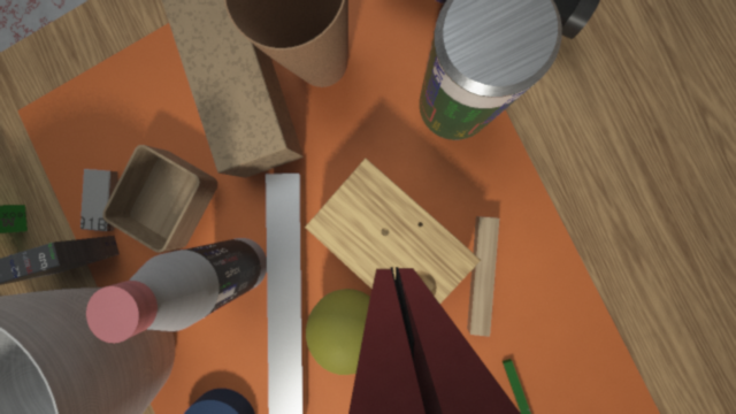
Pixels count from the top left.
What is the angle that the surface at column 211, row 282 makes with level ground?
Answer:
89 deg.
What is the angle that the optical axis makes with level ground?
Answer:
85 deg.
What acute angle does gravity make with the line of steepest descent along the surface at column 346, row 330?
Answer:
67 deg.
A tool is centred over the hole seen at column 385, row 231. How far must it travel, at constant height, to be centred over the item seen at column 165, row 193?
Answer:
21.3 centimetres.
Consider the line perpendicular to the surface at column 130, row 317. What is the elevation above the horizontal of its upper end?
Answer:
90 deg.
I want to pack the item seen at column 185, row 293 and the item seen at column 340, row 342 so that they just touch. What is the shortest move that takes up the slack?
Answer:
5.9 centimetres.
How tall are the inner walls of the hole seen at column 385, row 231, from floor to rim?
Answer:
0.4 centimetres.
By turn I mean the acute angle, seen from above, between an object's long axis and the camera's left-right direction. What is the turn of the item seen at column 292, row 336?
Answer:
89 deg.
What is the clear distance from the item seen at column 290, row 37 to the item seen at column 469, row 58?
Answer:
5.8 centimetres.
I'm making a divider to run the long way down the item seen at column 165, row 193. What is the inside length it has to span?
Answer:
7.4 centimetres.
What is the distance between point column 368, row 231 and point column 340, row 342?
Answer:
8.4 centimetres.
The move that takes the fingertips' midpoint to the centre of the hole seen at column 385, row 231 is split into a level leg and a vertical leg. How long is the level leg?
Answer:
1.0 centimetres.
